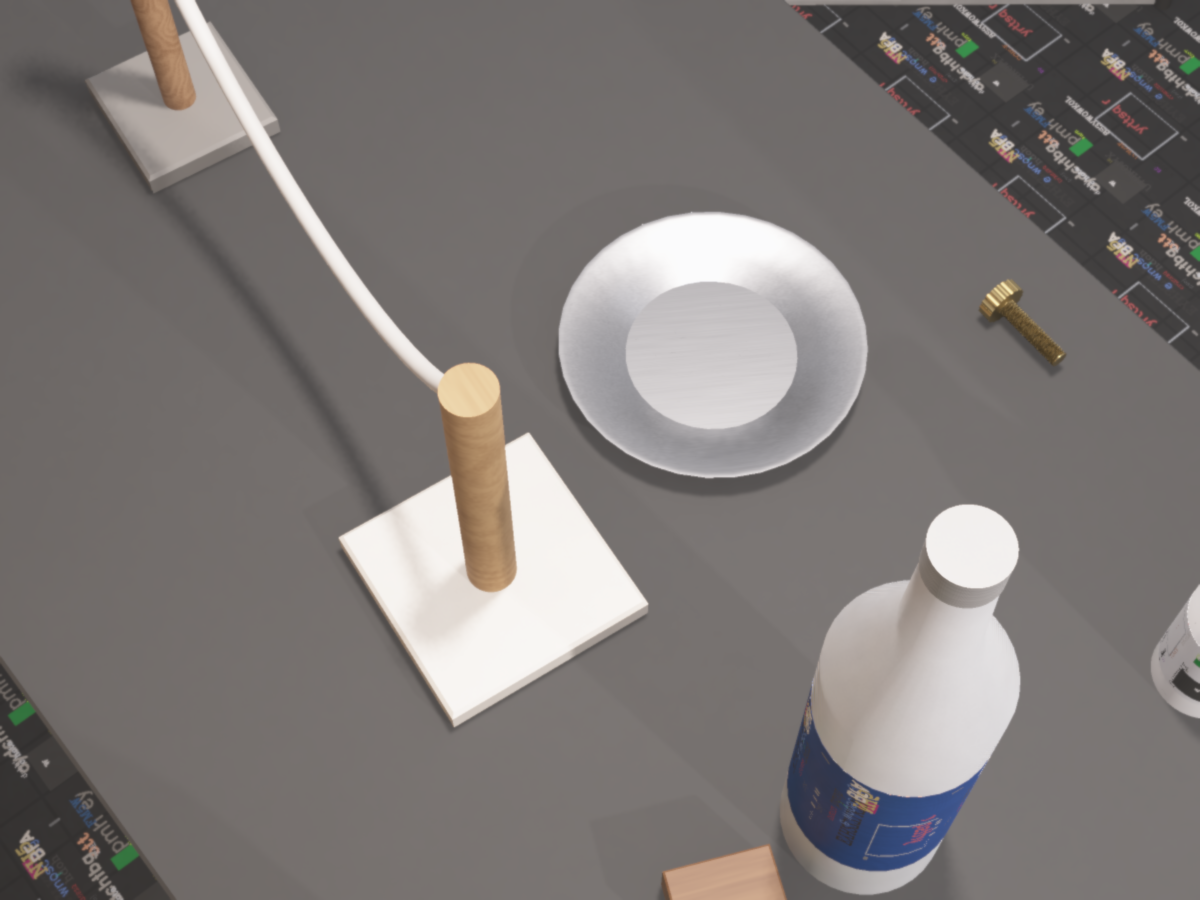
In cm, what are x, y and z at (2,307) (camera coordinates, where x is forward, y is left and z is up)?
(101.3, 32.1, 7.7)

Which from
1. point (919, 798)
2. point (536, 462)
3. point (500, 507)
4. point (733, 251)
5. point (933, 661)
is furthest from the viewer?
point (733, 251)

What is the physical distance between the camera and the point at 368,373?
39.13 inches

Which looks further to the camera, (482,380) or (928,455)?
(928,455)

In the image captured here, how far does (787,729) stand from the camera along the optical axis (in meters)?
0.903

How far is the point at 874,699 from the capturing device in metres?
0.691

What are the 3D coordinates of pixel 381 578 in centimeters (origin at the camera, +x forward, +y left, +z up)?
(92.3, 10.7, -6.3)

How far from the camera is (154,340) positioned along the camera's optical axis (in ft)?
3.292

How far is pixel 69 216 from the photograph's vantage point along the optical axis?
1.040 metres

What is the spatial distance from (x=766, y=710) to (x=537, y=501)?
0.154m

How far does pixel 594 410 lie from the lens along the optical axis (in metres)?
0.964

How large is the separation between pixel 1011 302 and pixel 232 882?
49.2 centimetres

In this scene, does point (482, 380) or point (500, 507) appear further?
point (500, 507)

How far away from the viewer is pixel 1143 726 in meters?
0.903

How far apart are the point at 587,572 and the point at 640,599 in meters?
0.030

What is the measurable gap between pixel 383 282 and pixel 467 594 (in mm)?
197

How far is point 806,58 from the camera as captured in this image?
1.090 meters
